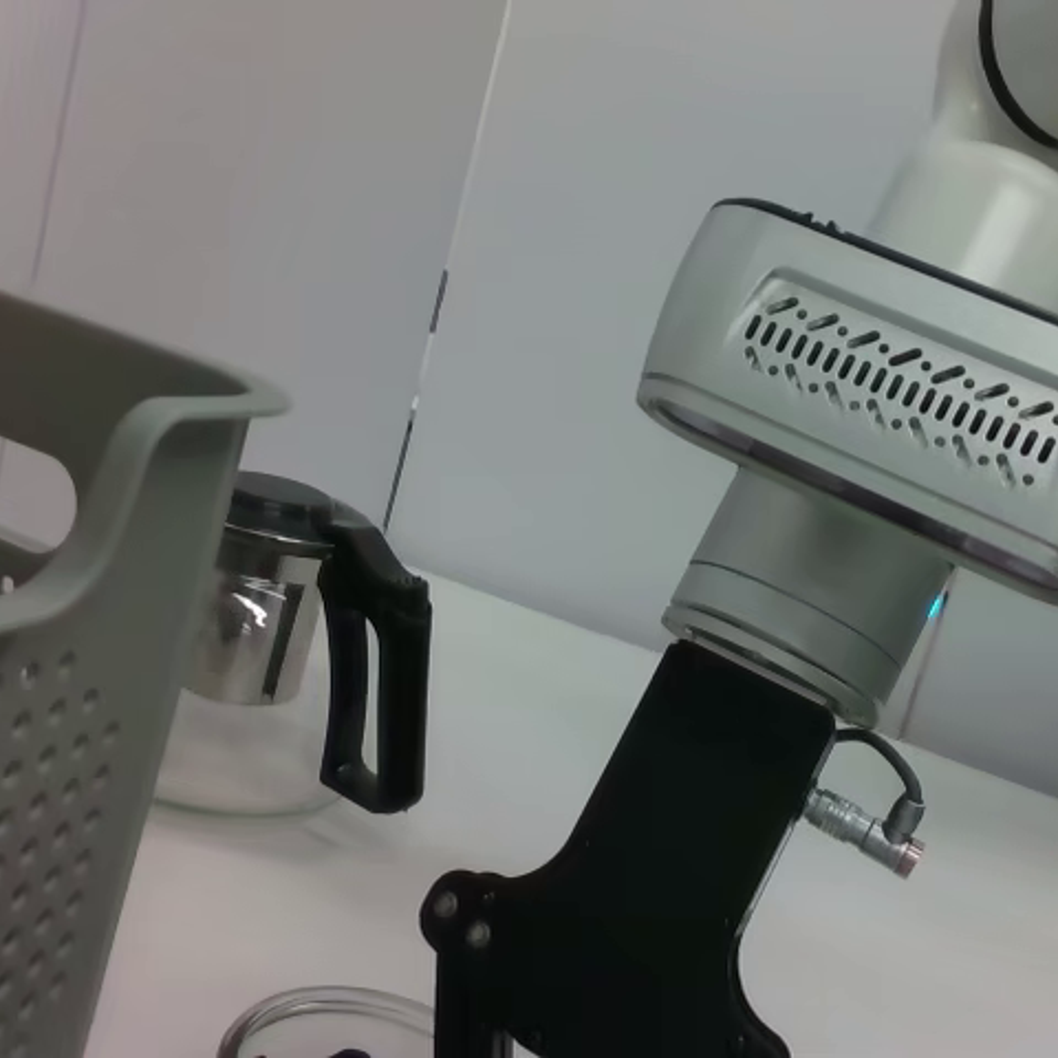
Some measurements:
* **longest extent of the black handle:** 10.9 cm
* **depth reading for the black handle:** 49.7 cm
